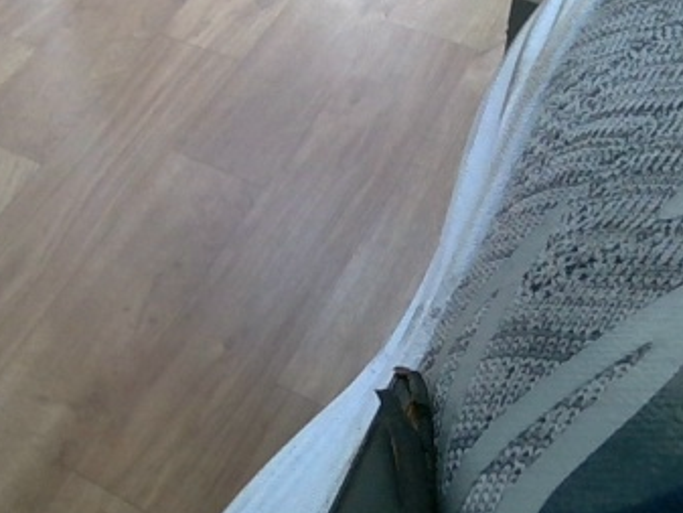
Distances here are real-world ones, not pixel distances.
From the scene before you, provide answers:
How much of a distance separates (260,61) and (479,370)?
91.6cm

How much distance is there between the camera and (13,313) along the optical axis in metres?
0.824

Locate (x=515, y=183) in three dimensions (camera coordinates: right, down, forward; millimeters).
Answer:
(25, -11, 116)

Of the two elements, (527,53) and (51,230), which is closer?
(527,53)

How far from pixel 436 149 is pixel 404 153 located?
36 millimetres

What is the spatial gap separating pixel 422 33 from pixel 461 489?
94.1 cm

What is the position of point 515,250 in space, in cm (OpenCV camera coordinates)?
(2.2, -0.1, 10.1)

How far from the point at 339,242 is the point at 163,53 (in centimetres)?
34.6

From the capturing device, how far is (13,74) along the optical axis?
98.5cm

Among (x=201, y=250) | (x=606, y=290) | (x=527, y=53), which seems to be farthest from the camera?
(x=201, y=250)

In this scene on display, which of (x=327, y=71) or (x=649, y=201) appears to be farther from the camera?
(x=327, y=71)

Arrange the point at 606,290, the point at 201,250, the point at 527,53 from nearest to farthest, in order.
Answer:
the point at 606,290 < the point at 527,53 < the point at 201,250

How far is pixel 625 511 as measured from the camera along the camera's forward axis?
6.3 cm

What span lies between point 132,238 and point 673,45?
793 millimetres

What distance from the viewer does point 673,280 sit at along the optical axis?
0.261 feet

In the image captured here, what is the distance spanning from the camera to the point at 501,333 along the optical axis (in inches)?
3.55

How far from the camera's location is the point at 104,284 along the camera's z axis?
832mm

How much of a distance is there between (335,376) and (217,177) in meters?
0.263

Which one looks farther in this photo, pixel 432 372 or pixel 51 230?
pixel 51 230

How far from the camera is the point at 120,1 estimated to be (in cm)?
103.3

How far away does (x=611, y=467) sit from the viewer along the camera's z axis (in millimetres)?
66

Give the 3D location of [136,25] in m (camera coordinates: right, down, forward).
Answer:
(-0.257, -0.291, 1.010)

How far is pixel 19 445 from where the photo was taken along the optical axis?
2.476 ft
